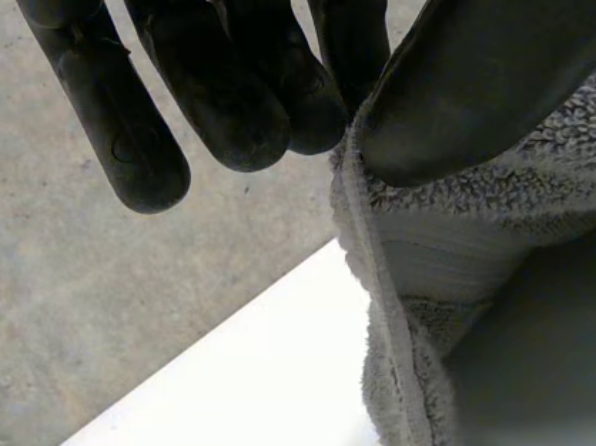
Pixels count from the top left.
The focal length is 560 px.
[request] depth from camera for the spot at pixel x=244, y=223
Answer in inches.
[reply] 23.5 inches
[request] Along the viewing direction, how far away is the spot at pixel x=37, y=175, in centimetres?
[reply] 54.7 centimetres
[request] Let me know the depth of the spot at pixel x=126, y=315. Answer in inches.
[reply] 22.8 inches
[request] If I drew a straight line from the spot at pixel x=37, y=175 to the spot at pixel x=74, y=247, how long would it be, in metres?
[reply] 0.078 metres
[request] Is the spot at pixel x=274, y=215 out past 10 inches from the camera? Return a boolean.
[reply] true
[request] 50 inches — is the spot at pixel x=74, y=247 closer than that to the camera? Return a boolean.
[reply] true
